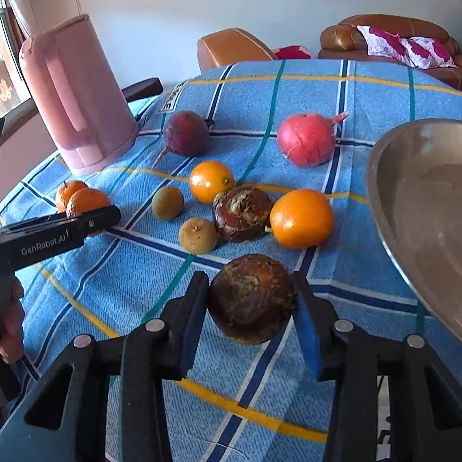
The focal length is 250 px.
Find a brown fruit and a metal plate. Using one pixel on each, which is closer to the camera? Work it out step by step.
Brown fruit: pixel (251, 298), depth ≈ 9.7 cm
Metal plate: pixel (386, 194), depth ≈ 15.3 cm
Depths: 9.7 < 15.3
Closer to the camera: brown fruit
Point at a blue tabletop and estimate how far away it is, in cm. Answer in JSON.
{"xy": [366, 96], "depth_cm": 22.2}
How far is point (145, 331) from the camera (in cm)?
7.0
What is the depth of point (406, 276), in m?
0.09
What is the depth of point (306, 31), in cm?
193.8
